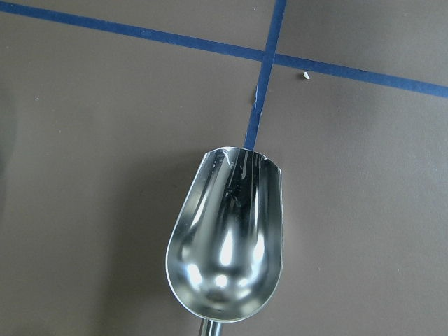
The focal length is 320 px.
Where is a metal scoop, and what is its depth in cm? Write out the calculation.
Pixel: (225, 252)
Edge pixels: (224, 148), (224, 321)
Span in pixels = 321 - 148 = 173 px
Real span ≈ 14.8 cm
Distance from the camera = focal length · real span / span in pixels = 320 · 14.8 / 173 = 27.4 cm
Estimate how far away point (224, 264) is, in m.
0.276
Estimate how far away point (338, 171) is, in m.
0.303
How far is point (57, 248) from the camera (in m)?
0.319
